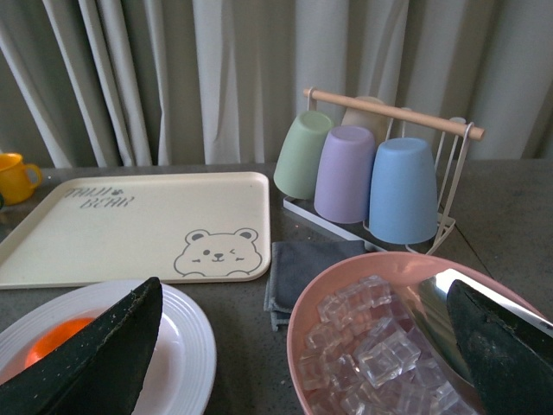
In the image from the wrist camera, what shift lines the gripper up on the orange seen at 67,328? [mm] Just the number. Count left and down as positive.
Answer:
199, 178
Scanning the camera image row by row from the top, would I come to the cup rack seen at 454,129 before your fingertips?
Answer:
yes
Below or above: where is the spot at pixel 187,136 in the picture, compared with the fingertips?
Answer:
above
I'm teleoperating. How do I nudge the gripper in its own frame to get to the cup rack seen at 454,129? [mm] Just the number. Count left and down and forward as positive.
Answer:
-188, 42, 301
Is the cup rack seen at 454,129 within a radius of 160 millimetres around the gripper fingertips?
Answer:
no
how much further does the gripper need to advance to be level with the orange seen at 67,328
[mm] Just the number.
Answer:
139
